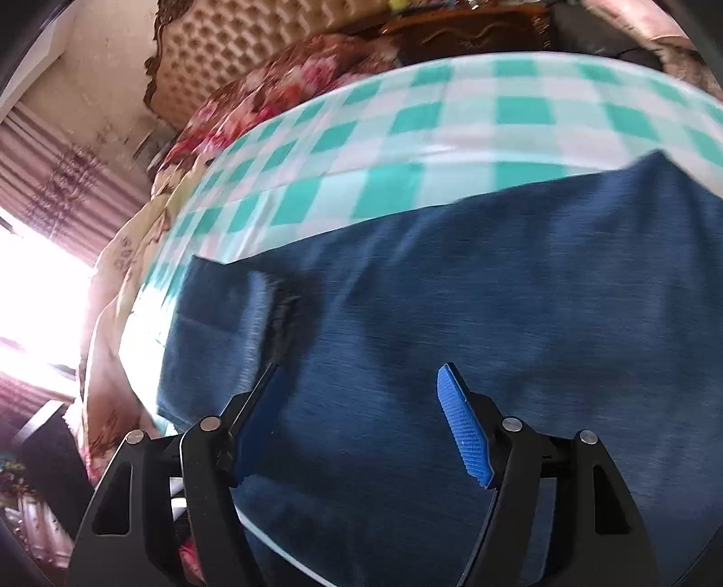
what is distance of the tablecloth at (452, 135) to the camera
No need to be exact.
214 mm or so.

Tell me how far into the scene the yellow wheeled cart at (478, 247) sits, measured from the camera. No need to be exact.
I can't see the yellow wheeled cart here.

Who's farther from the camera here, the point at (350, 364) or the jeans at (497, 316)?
The more distant is the point at (350, 364).

